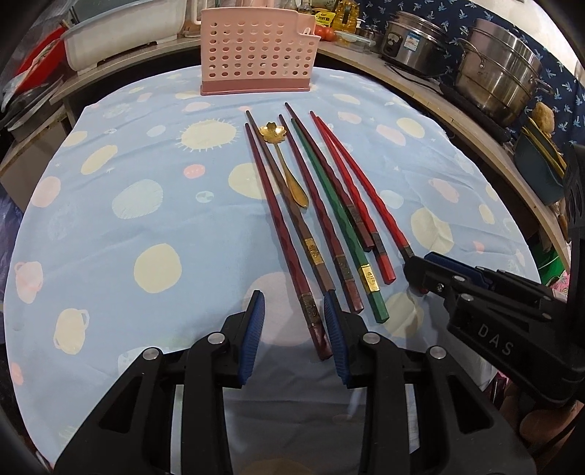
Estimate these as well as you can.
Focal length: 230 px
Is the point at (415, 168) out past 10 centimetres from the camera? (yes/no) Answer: Yes
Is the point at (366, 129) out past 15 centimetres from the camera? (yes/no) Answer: Yes
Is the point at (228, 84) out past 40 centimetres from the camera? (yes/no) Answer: No
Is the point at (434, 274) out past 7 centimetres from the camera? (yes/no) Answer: Yes
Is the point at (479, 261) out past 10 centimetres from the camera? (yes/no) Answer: Yes
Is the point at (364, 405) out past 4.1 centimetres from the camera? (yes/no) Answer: Yes
